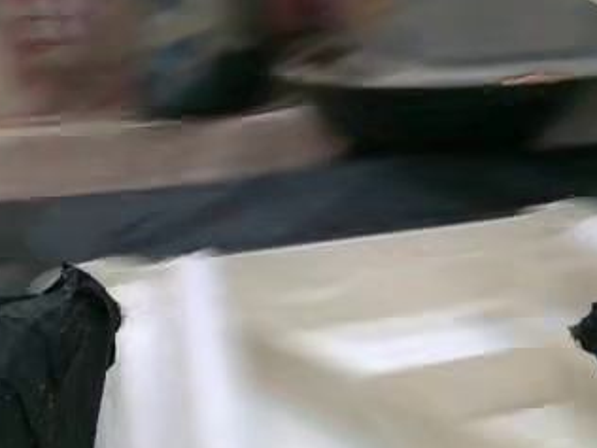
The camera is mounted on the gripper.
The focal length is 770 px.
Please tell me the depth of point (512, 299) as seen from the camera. 43.5 cm
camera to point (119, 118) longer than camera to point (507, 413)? yes
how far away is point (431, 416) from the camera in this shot 32.3 cm
